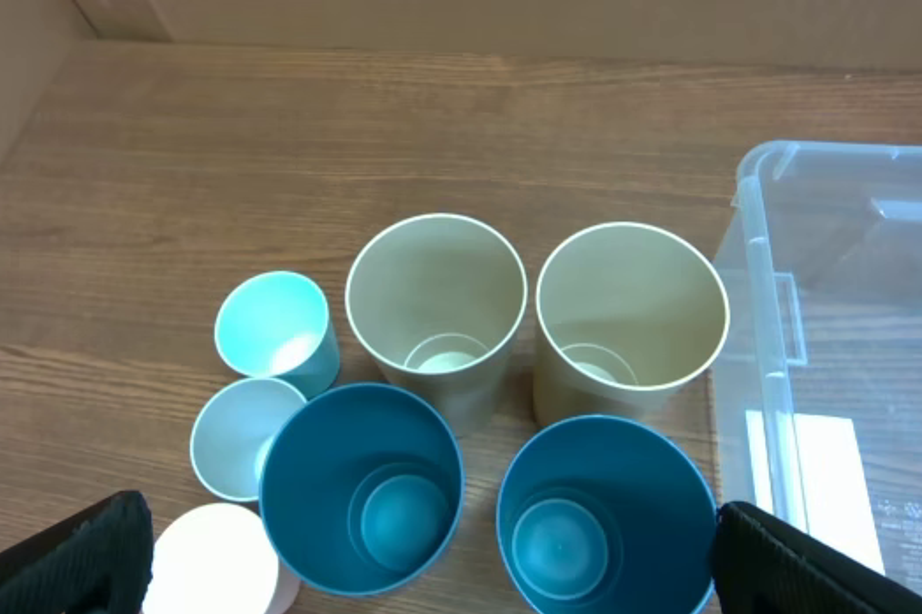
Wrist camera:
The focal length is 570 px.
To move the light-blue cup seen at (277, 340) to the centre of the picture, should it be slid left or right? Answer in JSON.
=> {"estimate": "right"}
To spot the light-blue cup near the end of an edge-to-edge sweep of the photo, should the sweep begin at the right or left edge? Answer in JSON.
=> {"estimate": "right"}
